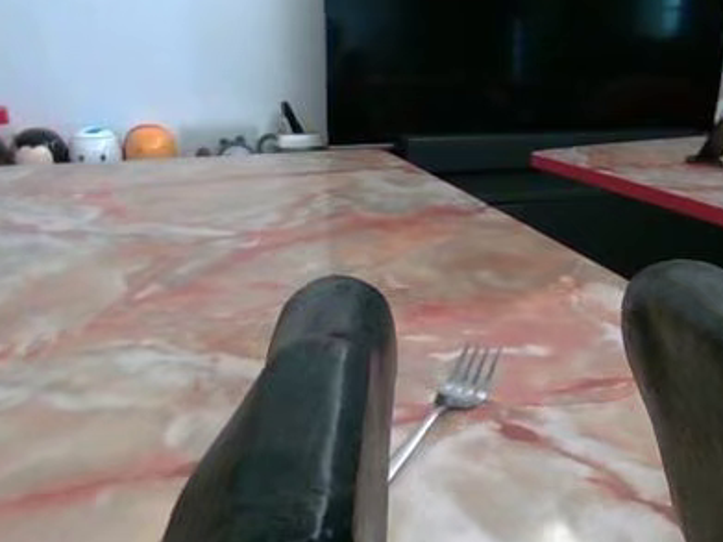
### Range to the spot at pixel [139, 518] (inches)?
Around 11.2 inches.

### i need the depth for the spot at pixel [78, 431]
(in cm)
Roughly 34.7 centimetres from the viewpoint.

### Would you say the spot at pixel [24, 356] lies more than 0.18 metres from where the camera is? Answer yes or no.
Yes.

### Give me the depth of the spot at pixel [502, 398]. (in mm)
The camera is 378 millimetres from the spot at pixel [502, 398].

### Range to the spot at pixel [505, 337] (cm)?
Looks like 45.4 centimetres.

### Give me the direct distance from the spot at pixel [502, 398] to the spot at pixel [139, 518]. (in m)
Around 0.185 metres.

